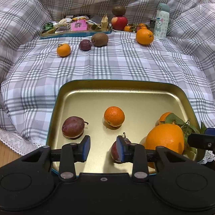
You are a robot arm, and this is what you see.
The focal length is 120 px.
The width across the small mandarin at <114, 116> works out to 0.040m.
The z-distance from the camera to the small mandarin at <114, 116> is 0.223m.
